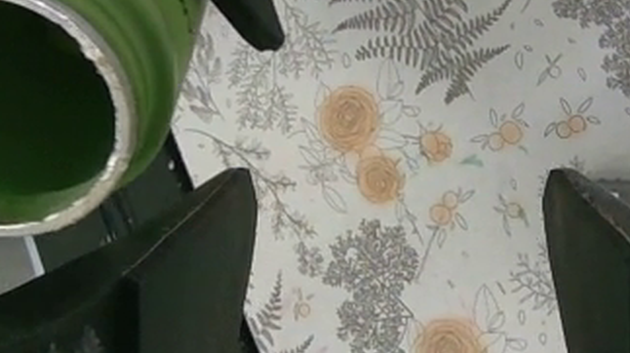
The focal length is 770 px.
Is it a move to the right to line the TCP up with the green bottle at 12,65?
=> nope
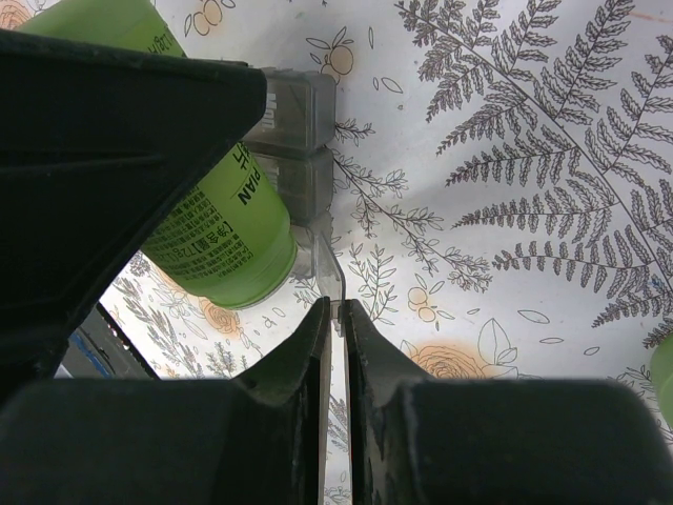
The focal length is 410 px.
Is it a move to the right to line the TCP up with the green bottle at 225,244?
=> nope
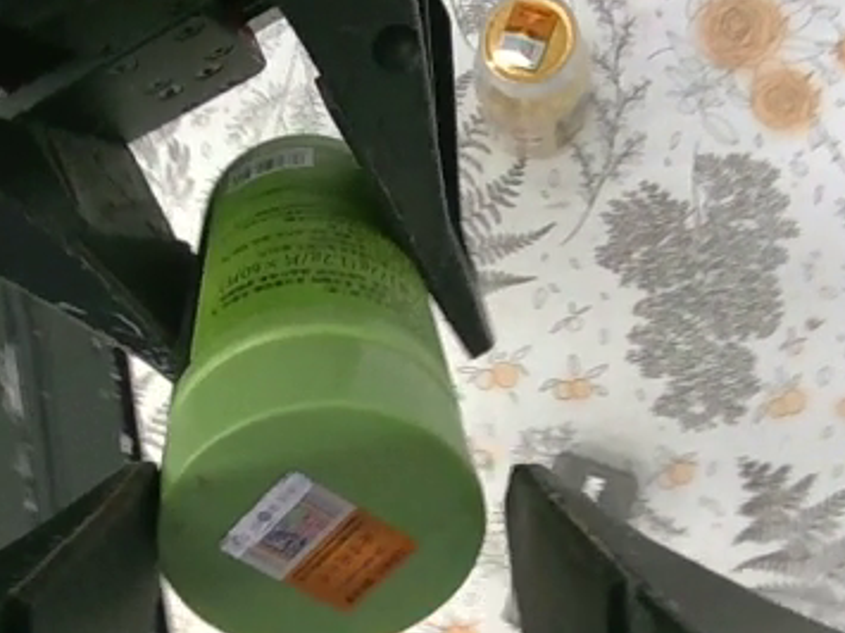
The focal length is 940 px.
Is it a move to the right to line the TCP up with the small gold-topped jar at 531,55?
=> yep
